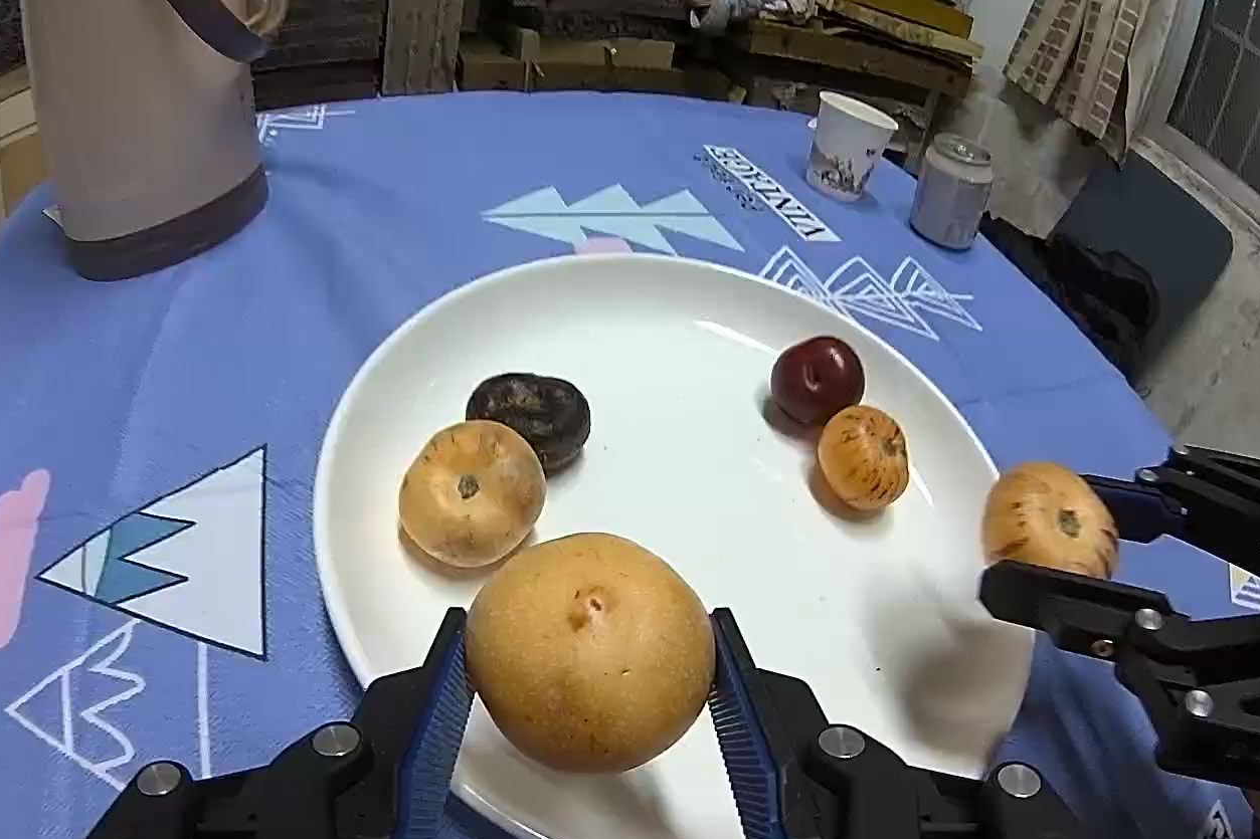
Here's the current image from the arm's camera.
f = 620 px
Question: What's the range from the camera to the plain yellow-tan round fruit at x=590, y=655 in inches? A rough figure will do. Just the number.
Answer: 4

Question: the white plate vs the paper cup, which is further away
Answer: paper cup

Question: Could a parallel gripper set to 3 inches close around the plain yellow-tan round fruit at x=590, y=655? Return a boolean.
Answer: True

